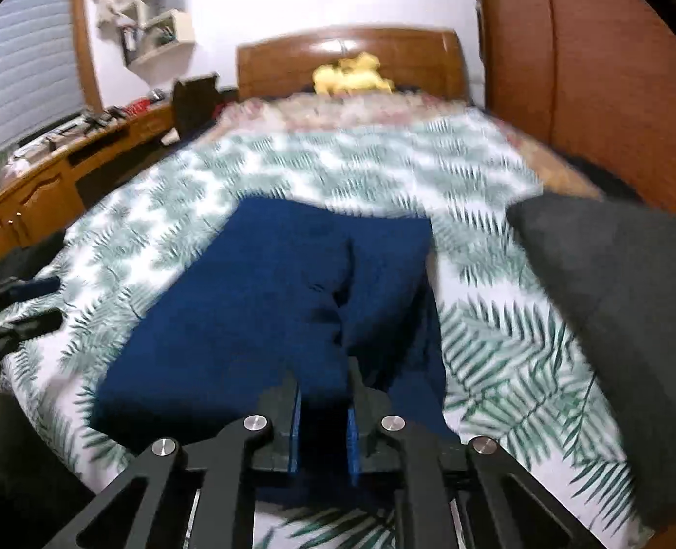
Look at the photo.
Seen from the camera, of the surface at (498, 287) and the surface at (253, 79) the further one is the surface at (253, 79).
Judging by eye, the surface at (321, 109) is 1.302 metres from the camera.
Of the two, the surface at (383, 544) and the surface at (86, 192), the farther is the surface at (86, 192).
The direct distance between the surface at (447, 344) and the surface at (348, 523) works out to 0.146 metres.
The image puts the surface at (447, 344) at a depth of 0.220 metres.
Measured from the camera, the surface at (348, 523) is 0.121 metres away.
